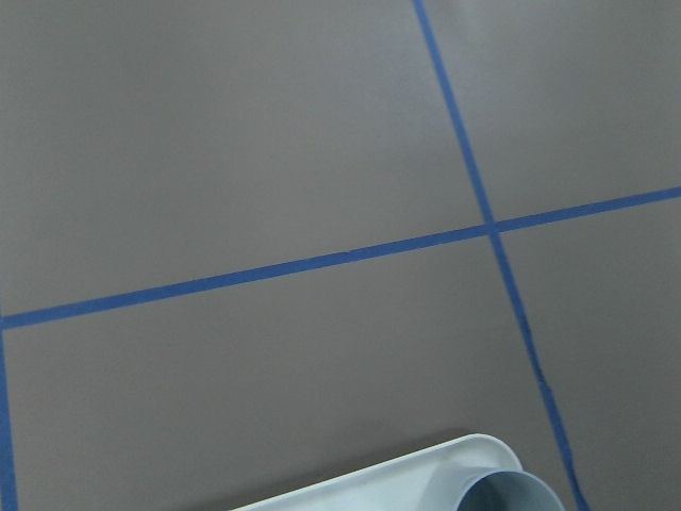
1. Say the depth of pixel [608, 335]. Use mm. No need to be exact. Say it as you would aloud.
four hundred twenty-eight millimetres
2. Please estimate how far pixel [366, 472] lies from pixel [515, 146]. Use mm. No need to be exact. Say it as you would aloud.
three hundred fifteen millimetres
3. What's the straight distance from pixel [608, 335] over to pixel [434, 200], in mm? No need to be exact. Say it as you would aloud.
one hundred ninety millimetres
